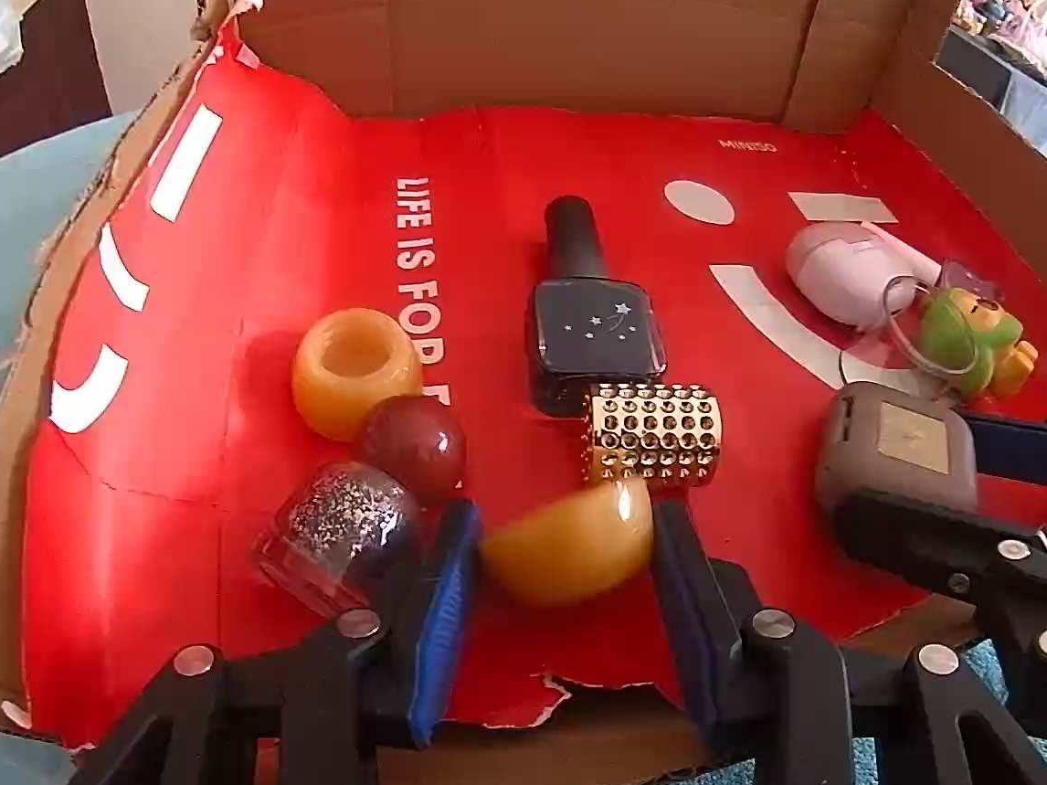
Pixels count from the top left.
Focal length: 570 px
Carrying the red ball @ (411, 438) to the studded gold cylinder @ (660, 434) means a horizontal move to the right in the frame.
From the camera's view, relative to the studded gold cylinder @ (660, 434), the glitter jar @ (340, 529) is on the left.
